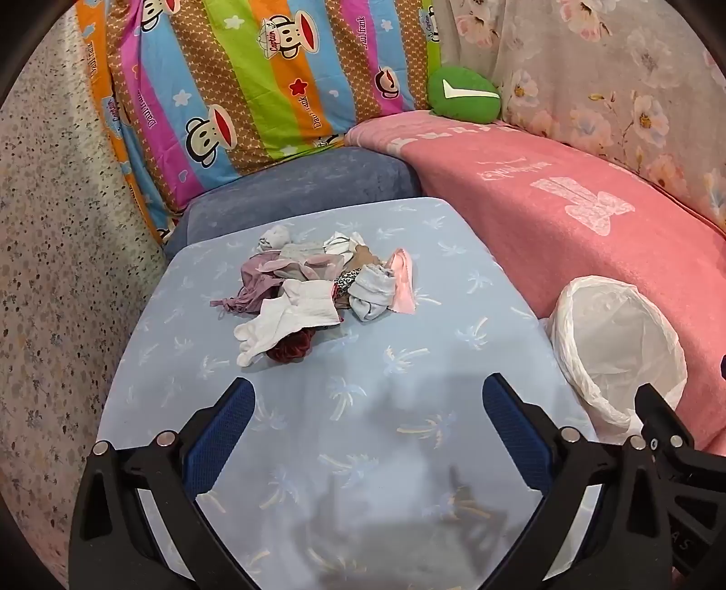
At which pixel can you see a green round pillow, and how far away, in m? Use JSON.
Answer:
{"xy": [463, 95], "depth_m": 0.953}

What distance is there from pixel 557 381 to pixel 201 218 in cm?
88.5

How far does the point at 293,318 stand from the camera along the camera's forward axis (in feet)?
1.003

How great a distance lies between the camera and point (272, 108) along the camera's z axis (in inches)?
30.27

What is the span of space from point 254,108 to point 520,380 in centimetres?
103.7

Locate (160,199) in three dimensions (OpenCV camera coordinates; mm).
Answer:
(-735, -346, 736)

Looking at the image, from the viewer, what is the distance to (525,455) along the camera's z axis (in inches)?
2.62

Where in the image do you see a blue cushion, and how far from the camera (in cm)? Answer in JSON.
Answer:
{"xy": [299, 191], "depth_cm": 72.1}

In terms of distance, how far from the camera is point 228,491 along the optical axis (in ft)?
0.676

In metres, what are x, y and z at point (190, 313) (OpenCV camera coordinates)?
(-0.305, 0.028, 0.404)

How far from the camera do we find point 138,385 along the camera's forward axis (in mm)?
304

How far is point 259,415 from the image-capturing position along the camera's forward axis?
0.889 ft

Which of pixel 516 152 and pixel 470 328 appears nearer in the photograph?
pixel 470 328

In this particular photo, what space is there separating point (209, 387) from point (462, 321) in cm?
33.1

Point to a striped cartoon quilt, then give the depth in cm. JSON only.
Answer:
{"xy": [254, 77], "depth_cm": 65.2}

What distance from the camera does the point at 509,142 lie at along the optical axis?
74.7 centimetres

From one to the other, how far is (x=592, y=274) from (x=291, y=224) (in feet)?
1.946

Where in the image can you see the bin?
(621, 359)

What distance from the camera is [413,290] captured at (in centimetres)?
38.0

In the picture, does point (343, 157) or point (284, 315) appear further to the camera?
point (343, 157)

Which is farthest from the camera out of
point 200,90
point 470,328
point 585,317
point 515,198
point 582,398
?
point 200,90
